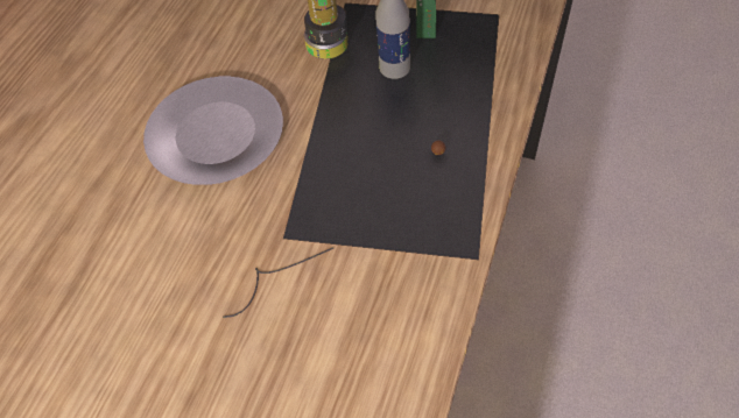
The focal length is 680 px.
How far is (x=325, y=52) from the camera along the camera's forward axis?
4.379ft

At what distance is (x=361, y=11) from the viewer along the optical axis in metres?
1.421

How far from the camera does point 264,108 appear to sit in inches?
50.37

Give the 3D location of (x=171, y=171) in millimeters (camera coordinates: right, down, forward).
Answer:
(-344, -65, 1211)

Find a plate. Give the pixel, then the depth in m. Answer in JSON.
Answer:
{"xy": [212, 130], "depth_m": 1.268}

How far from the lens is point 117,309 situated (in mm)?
1093

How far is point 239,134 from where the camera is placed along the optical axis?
1.260 metres

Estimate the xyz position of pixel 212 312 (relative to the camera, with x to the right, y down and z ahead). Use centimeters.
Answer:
(-24.3, 16.1, 107.9)

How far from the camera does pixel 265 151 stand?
1.221m

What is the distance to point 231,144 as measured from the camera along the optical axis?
4.095 ft

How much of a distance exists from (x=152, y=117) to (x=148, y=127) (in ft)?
0.080

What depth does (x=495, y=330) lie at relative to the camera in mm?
1836

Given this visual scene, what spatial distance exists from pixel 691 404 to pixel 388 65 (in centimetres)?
116.4

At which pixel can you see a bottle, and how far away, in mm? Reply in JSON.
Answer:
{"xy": [393, 26], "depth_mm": 1202}

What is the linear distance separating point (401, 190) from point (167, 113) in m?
0.466

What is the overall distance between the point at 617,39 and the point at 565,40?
182 millimetres
